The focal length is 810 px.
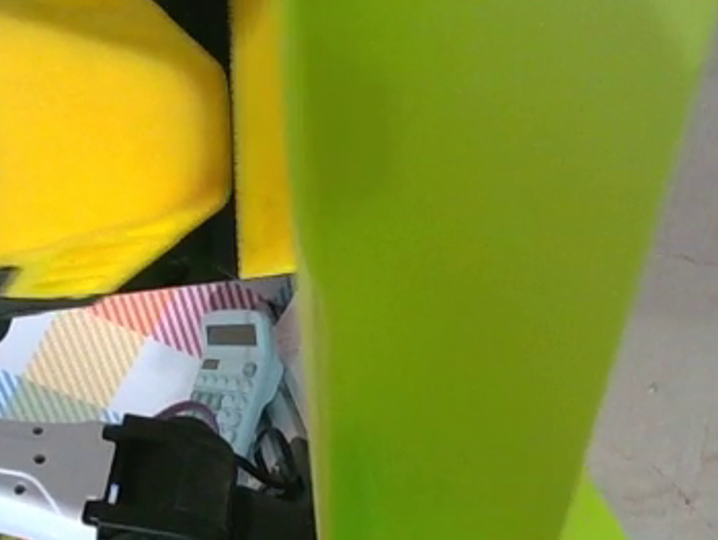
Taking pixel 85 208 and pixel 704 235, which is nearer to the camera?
pixel 85 208

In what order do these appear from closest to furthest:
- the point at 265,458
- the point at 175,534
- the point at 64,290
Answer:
the point at 64,290 < the point at 175,534 < the point at 265,458

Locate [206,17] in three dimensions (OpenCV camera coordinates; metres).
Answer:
(-0.030, -0.050, 0.162)

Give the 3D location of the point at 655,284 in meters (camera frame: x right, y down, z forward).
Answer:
(0.137, 0.007, 0.381)

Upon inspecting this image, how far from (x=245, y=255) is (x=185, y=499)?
303 mm

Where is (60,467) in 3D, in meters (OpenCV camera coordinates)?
(-0.156, 0.103, 0.409)

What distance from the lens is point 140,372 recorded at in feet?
2.516

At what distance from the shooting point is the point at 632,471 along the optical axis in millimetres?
344

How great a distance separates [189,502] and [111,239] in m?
0.348

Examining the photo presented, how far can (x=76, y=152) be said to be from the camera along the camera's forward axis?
9.6 cm

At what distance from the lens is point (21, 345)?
0.713 m

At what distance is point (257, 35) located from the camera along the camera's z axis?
14.4cm

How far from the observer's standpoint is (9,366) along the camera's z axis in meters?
0.713

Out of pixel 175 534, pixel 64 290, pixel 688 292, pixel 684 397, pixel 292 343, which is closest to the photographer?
pixel 64 290

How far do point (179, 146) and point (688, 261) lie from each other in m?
0.320

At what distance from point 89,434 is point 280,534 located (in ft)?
0.409

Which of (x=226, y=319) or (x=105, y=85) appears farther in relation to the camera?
(x=226, y=319)

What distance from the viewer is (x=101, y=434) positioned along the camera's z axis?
428 mm

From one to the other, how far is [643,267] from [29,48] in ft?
1.138

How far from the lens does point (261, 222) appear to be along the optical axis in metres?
0.149

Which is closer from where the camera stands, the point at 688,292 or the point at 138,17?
the point at 138,17

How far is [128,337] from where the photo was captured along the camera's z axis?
2.453 ft
